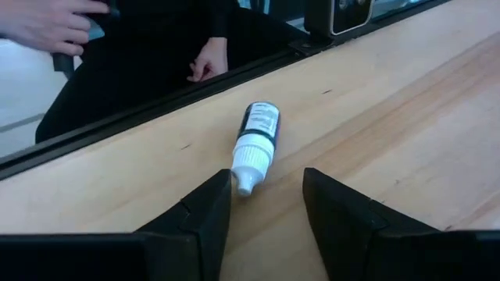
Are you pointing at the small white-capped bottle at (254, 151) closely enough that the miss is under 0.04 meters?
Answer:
Yes
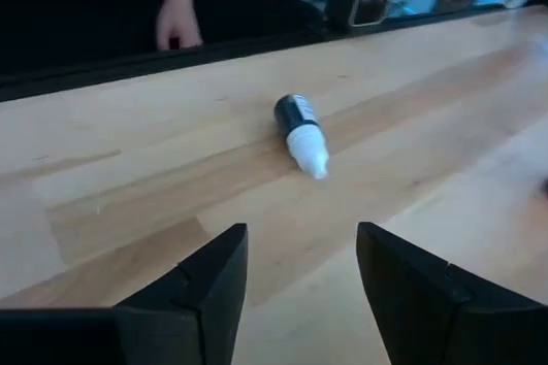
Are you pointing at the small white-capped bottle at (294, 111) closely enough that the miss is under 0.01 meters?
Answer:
No
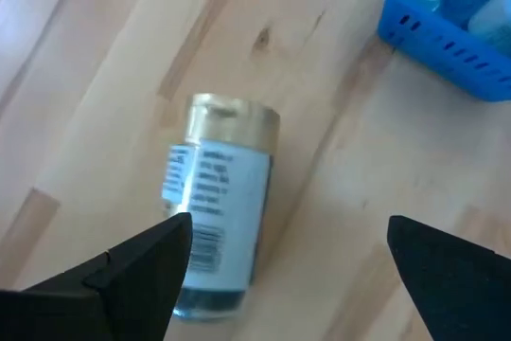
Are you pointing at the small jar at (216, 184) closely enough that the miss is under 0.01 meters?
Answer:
No
